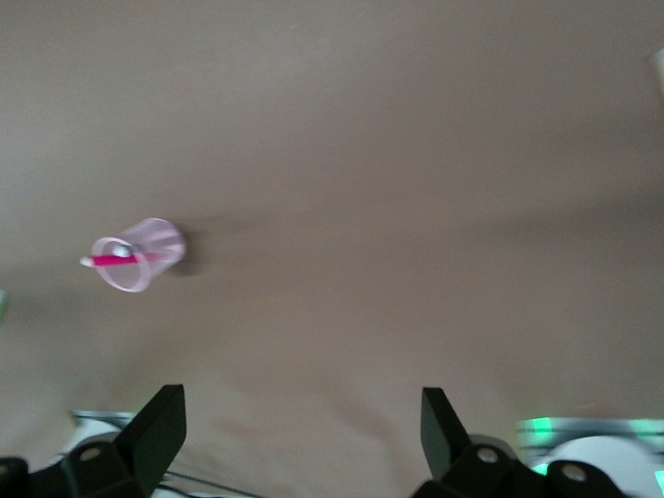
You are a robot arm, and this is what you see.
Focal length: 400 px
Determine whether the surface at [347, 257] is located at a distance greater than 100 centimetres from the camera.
no
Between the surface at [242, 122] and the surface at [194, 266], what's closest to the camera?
the surface at [242, 122]
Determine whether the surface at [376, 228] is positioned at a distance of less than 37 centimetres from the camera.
no
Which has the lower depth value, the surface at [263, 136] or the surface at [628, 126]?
the surface at [628, 126]
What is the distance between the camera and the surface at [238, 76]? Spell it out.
fifty-three centimetres
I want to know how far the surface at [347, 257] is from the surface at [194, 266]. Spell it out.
twenty-seven centimetres
